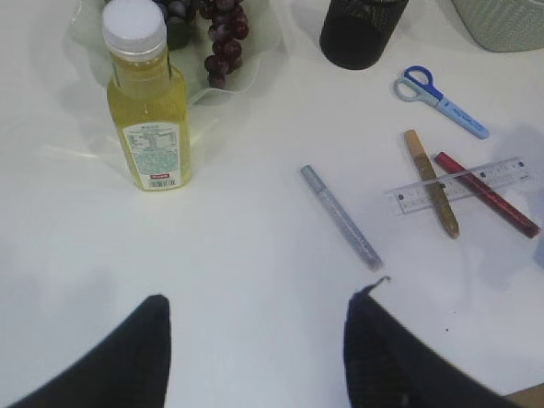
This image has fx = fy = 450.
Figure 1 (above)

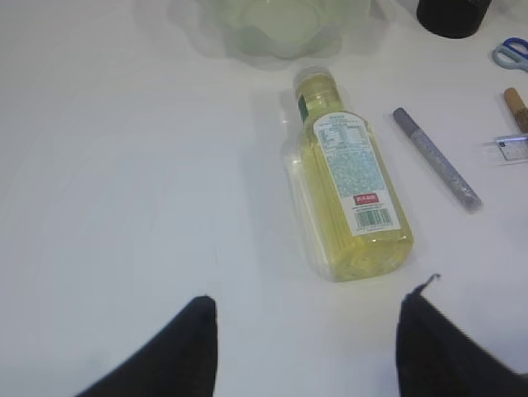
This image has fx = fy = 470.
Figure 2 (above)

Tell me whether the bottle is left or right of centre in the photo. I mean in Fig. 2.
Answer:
right
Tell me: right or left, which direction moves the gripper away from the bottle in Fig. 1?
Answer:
right
